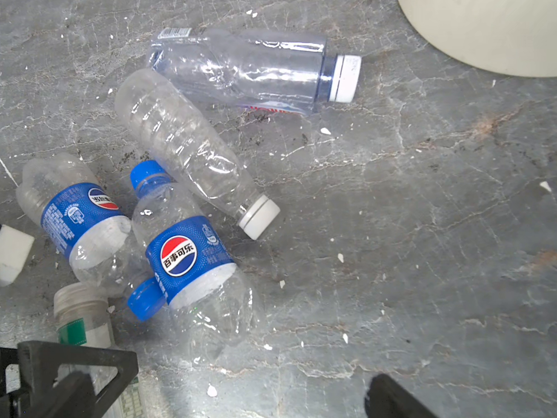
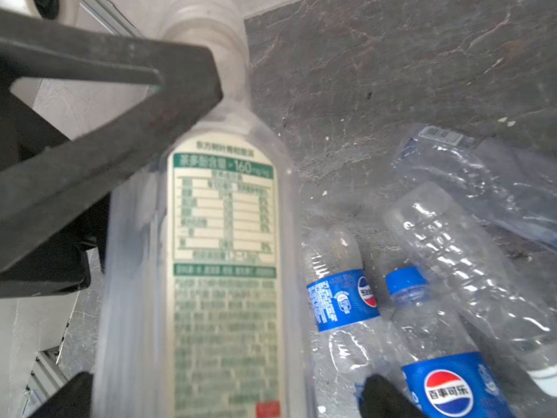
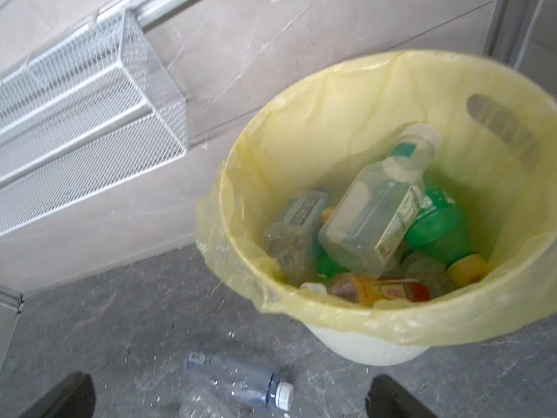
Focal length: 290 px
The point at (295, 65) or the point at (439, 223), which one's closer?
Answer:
point at (439, 223)
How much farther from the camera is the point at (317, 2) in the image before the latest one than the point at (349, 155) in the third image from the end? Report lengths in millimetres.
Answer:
200
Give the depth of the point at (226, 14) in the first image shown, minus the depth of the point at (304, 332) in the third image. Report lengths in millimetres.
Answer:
-172
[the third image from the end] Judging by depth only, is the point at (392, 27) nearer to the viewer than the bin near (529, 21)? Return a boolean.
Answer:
false
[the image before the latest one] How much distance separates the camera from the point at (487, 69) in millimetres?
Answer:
328
